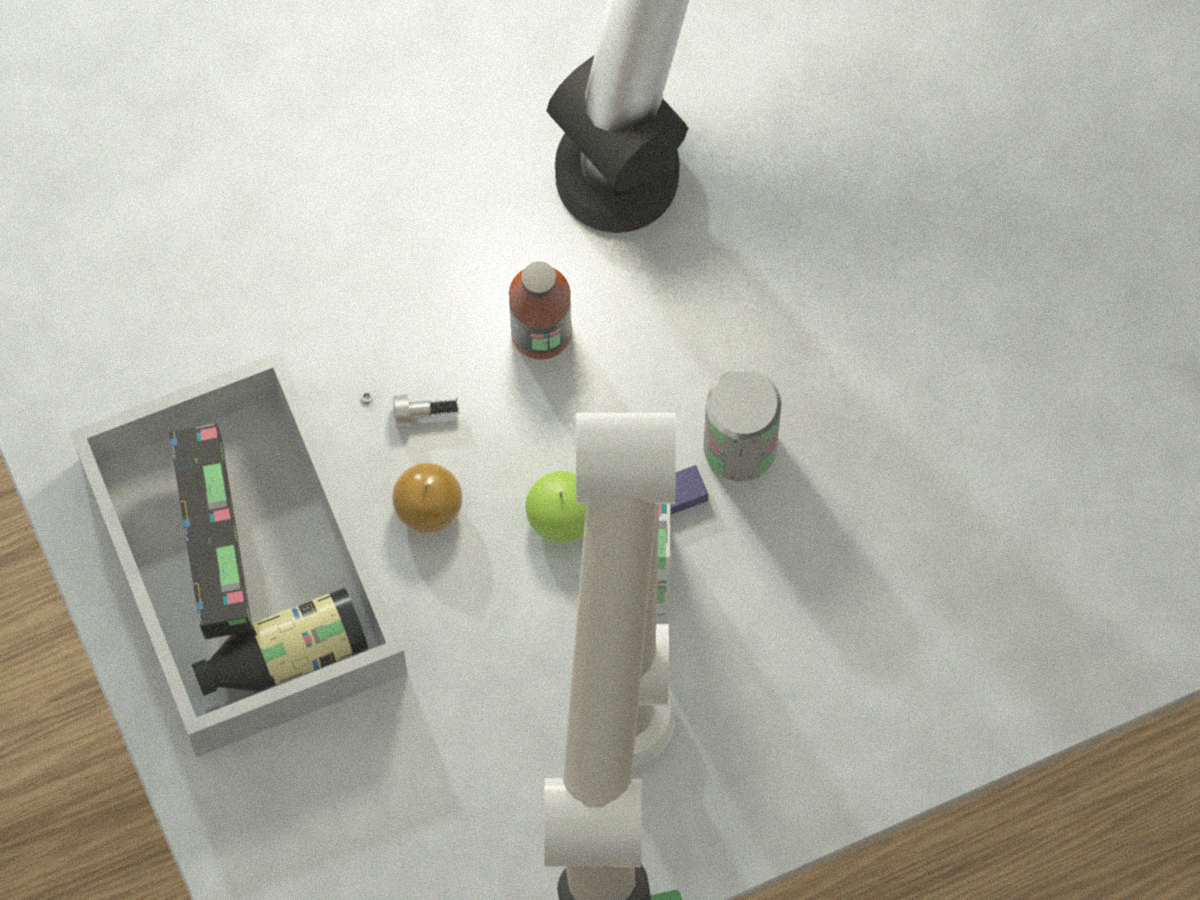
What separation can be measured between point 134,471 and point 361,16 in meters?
0.491

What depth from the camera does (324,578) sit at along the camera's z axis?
386.0cm

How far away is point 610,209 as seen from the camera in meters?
3.942

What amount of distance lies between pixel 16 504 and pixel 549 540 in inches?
42.28

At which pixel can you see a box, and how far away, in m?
[210,531], 3.788 m

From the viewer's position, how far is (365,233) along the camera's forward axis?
13.034 ft

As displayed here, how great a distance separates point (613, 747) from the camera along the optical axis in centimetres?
329.9

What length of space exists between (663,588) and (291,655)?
330 millimetres

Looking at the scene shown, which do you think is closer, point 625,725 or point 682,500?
point 625,725

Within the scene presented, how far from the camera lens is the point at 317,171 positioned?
3.993 meters

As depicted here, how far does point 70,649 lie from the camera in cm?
468.7

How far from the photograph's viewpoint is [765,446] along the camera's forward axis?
150.32 inches

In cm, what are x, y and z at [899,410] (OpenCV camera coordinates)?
(27.1, -3.6, 391.4)

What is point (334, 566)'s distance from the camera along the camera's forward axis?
12.677 feet

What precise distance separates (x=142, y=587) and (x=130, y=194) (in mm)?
411

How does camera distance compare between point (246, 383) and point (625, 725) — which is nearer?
point (625, 725)

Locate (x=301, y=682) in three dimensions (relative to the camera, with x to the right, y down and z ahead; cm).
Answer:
(-25.9, 20.1, 375.4)
